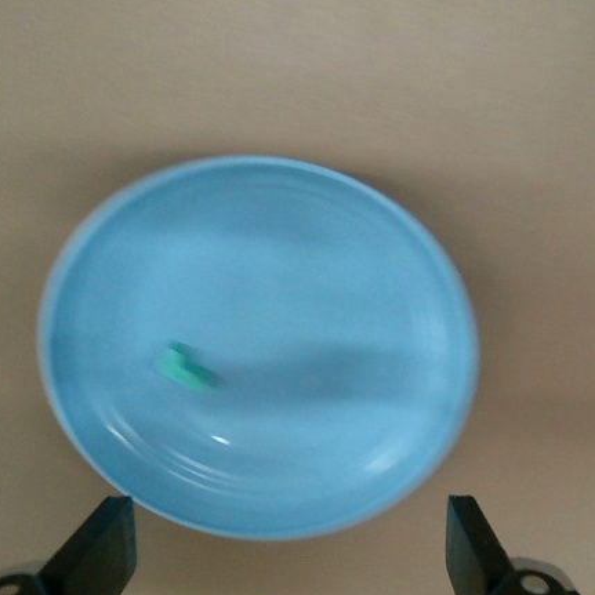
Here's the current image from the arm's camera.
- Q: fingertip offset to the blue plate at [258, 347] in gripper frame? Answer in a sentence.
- The blue plate is 2.3 cm to the left, 3.3 cm up and 10.3 cm forward.
